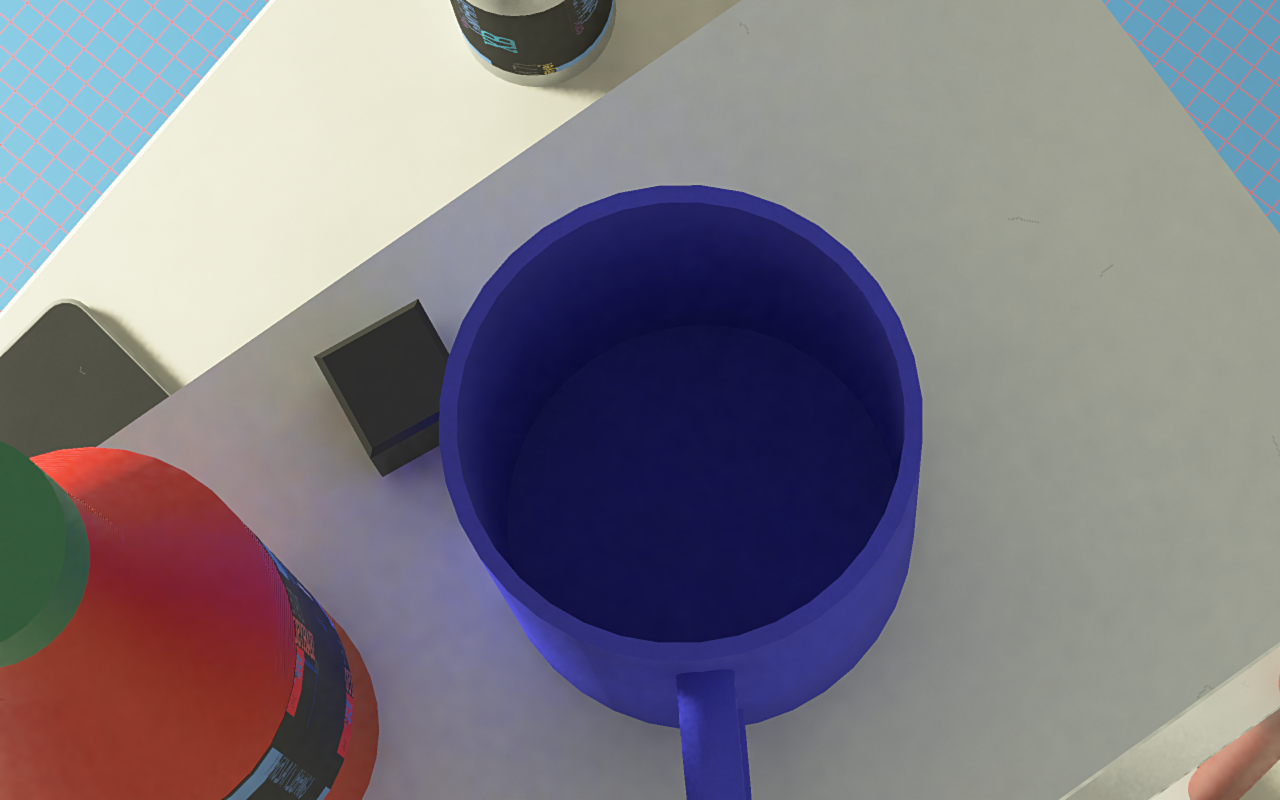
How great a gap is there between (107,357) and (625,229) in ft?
2.373

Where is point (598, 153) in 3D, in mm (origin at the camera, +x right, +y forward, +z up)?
(-8, 781, 48)

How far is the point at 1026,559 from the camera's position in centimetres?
76.2

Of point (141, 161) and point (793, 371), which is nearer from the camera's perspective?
point (793, 371)

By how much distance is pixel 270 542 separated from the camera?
0.770m

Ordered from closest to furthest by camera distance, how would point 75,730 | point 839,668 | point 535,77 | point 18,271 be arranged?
point 75,730, point 839,668, point 535,77, point 18,271

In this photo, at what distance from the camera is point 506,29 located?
4.382 feet

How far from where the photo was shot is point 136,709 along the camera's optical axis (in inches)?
23.52

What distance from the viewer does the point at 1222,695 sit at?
104.5 centimetres

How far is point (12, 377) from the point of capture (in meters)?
1.386

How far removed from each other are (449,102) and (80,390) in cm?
16.3

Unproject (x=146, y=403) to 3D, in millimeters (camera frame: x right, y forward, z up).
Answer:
(-170, 1382, -1)

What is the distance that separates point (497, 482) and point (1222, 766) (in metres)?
0.524

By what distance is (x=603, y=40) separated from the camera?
4.582 feet

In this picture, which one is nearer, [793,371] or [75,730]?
[75,730]

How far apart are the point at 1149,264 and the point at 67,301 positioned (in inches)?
27.06

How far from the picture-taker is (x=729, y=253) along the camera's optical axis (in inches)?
27.81
